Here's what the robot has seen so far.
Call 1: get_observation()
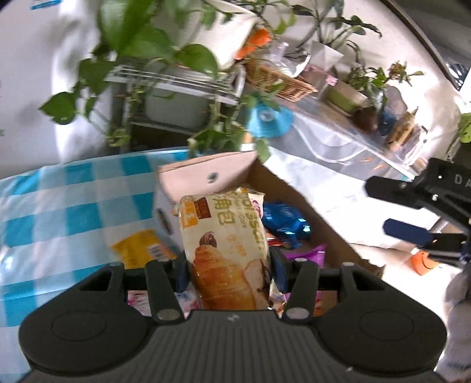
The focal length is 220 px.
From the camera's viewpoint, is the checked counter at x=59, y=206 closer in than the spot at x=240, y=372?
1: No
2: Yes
1: No
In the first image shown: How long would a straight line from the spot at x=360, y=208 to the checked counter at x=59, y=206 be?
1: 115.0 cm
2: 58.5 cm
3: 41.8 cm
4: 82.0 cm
4: 82.0 cm
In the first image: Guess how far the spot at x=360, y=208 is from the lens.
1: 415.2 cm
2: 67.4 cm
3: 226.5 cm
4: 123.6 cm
2: 67.4 cm
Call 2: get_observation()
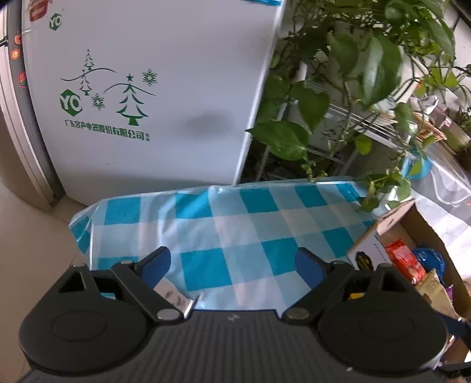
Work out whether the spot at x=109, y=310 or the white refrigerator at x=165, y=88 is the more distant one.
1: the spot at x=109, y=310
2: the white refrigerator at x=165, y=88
2: the white refrigerator at x=165, y=88
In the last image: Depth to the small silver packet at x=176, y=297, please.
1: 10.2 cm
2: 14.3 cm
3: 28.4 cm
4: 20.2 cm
4: 20.2 cm
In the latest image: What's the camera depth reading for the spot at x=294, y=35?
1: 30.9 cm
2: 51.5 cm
1: 30.9 cm
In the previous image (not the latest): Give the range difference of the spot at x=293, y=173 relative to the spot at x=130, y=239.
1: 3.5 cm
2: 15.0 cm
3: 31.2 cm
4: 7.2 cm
3: 31.2 cm
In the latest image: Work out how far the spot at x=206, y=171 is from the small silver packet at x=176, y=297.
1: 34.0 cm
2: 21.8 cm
2: 21.8 cm
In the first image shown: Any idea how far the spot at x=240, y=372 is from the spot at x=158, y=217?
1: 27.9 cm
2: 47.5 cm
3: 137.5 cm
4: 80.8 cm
1: 27.9 cm
